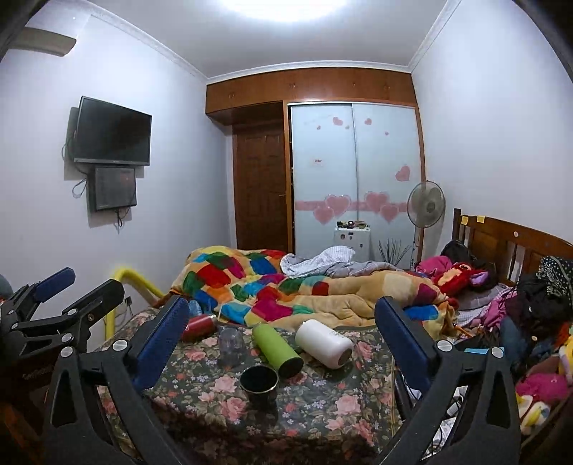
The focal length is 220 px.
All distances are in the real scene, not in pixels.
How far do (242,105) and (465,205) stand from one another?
2500mm

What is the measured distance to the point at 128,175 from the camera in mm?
1277

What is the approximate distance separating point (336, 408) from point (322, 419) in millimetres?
40

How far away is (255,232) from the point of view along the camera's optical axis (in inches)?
126.38

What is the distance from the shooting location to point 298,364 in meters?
0.434

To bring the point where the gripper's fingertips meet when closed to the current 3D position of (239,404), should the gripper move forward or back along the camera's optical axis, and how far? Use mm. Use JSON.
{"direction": "forward", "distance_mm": 227}

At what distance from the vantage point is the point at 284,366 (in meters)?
0.419

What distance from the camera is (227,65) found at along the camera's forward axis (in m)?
1.957

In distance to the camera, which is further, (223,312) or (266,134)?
(266,134)

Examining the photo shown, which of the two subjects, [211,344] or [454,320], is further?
[454,320]

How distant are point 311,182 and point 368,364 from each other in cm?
207.4

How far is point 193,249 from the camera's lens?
2.312 meters

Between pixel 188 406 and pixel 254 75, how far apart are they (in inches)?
115.62

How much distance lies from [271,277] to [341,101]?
203.5 centimetres

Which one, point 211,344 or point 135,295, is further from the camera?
point 135,295

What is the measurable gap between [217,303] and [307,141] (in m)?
1.973

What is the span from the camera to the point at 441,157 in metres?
1.569

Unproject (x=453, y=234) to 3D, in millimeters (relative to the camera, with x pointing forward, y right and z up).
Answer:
(1349, 1370, 19)

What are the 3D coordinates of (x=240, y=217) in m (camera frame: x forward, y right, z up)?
(3.217, -0.574, 0.278)

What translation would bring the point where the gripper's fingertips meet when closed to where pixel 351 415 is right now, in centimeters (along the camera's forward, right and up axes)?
(17.6, 13.9, -30.9)

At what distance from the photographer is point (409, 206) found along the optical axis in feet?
5.406

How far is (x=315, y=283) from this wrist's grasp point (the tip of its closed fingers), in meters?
0.940

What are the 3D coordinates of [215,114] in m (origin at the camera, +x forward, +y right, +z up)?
(2.430, -0.816, 1.553)

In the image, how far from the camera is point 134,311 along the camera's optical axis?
139.5 centimetres

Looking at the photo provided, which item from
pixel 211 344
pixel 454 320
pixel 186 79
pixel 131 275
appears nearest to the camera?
pixel 211 344

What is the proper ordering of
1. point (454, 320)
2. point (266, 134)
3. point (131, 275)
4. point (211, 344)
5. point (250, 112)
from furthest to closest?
1. point (266, 134)
2. point (250, 112)
3. point (131, 275)
4. point (454, 320)
5. point (211, 344)

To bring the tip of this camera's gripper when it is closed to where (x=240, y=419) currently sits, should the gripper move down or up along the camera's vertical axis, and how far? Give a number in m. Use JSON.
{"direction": "down", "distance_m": 0.321}
